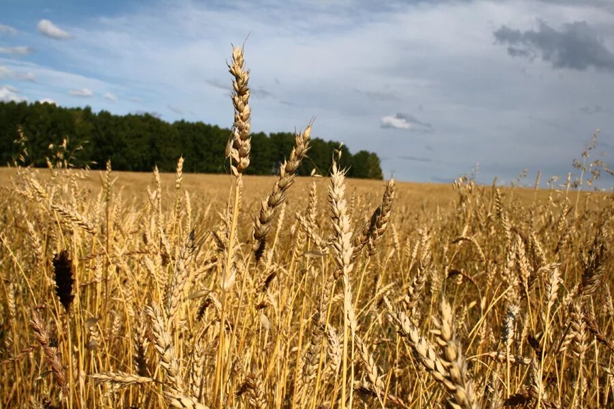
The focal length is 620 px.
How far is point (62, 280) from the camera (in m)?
0.529
